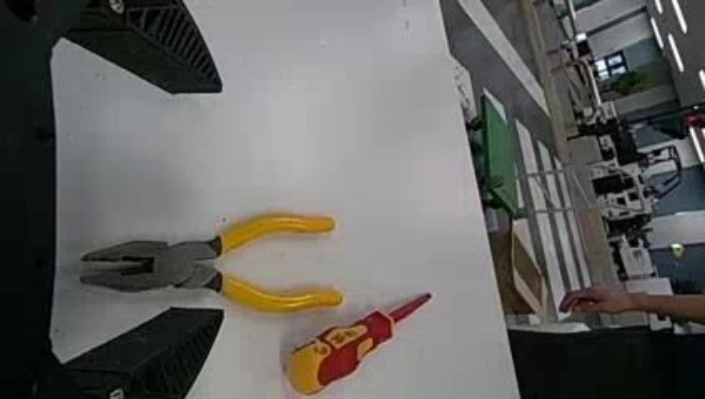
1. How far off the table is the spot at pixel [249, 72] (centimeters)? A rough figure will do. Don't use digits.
Zero centimetres.
